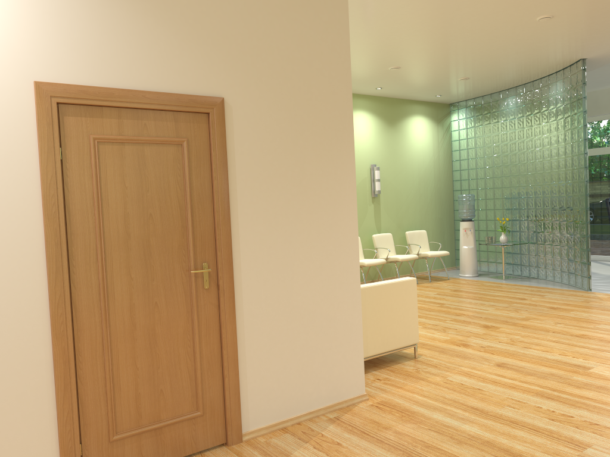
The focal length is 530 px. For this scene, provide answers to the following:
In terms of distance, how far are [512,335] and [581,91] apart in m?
4.18

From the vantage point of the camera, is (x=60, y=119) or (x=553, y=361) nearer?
(x=60, y=119)

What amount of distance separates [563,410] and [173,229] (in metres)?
2.79

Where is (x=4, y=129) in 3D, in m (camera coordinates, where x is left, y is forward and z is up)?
(1.44, 2.53, 0.47)

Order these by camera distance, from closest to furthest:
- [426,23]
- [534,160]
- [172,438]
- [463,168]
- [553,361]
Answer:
[172,438] → [553,361] → [426,23] → [534,160] → [463,168]

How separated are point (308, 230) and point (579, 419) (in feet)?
6.94

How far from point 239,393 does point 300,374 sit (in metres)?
0.48

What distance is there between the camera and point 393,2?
5.07 metres

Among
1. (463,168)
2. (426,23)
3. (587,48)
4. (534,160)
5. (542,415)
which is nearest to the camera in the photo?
(542,415)

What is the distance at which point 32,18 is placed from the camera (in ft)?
8.51

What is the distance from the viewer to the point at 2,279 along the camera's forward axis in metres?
2.53

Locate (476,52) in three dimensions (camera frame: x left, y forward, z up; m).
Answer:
(-2.25, 6.93, 2.32)

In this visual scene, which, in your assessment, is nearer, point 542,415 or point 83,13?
point 83,13

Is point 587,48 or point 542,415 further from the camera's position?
point 587,48

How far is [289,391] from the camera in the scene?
3494 millimetres

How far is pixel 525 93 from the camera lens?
9.06 meters

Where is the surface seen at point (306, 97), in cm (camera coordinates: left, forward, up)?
(-1, 356, 88)

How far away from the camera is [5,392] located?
254cm

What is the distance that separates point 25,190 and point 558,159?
26.1ft

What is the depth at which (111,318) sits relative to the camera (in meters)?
2.83

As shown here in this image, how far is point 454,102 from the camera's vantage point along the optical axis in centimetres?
1052

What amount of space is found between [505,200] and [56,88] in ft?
28.1

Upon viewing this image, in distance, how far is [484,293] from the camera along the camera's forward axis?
790 cm
